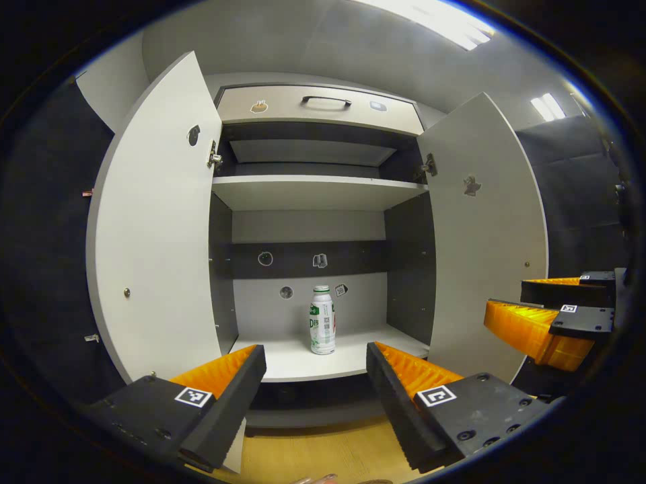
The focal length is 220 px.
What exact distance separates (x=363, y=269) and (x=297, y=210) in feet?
0.655

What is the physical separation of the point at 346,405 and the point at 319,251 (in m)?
0.333

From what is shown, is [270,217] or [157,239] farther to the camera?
[270,217]

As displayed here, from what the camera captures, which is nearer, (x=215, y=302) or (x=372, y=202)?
(x=215, y=302)

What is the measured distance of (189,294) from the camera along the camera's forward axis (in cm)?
17.3

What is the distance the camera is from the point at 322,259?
1.443 feet

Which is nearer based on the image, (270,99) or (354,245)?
(270,99)

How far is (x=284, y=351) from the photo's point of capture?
330mm

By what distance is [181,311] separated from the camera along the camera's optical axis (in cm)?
15.2

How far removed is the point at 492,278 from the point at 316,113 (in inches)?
13.31

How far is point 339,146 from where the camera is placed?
1.136ft

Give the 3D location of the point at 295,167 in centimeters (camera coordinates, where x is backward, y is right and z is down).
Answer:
(-40.9, -5.5, -17.1)

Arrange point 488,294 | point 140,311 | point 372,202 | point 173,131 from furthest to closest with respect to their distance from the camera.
point 372,202
point 488,294
point 173,131
point 140,311

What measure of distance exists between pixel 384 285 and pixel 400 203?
20.6 centimetres

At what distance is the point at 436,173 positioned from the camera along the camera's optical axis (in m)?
0.273

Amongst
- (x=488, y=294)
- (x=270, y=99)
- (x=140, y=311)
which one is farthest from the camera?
(x=270, y=99)

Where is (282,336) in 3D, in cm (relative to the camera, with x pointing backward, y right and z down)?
(-39.9, -8.3, 22.2)

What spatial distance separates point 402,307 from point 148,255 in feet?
1.372

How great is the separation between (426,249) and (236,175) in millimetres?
387

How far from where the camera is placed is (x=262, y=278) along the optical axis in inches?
16.34

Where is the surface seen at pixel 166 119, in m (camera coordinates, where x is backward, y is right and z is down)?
(-0.106, -0.120, -0.109)

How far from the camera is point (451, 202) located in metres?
0.252

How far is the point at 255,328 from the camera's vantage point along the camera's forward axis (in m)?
0.403
